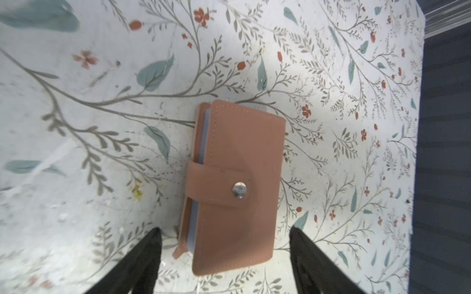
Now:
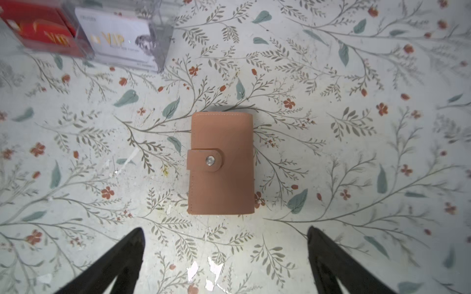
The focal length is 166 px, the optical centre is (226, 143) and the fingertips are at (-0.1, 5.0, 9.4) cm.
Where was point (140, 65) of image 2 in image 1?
out of view
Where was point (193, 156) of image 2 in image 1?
[209, 178]
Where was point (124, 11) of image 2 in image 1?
out of view
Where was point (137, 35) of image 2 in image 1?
out of view
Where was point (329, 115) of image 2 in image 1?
[333, 132]
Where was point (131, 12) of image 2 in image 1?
out of view
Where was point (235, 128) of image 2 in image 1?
[270, 139]
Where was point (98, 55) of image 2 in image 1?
out of view
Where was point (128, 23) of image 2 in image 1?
out of view
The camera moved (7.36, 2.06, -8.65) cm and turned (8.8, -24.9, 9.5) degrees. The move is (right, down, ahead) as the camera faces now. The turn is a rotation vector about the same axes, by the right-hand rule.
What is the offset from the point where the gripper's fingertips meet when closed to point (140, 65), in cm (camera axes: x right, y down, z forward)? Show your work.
In image 1: out of view, so can't triangulate
Depth by eye ≈ 22.3 cm
Right of the camera ≈ -11.6 cm
Down from the camera ≈ -9.9 cm
From the fingertips = (right, down, depth) - fingertips = (-11.6, -9.9, 22.3) - (-0.1, 5.0, 9.4) = (-11.5, -14.9, 12.9) cm
Is that point where the fingertips would close? no
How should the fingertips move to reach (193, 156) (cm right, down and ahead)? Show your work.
In image 1: (209, 178)
Lens distortion: small
Without the rotation = (209, 178) rotated by (-8.8, 24.9, -9.5) degrees = (293, 205)
Shift in x = 293 - 193 = 100 px
Pixels from centre = 293 - 226 = 67 px
Depth = (focal length · move right - pixels from centre · move ahead) / shift = (166 · 7.36 - 67 · (-8.65)) / 100 = (1221.76 - (-579.55)) / 100 = 1801.31 / 100 = 18.0 cm
Right of the camera = (x - centre x) · depth / focal length = (193 - 226) · 18.0 / 166 = -3.6 cm
Down from the camera = (y - centre y) · depth / focal length = (156 - 143) · 18.0 / 166 = 1.4 cm
From the fingertips = (right, down, depth) - fingertips = (-3.6, 1.4, 18.0) - (-0.1, 5.0, 9.4) = (-3.5, -3.6, 8.6) cm
Is that point where the fingertips would close? no
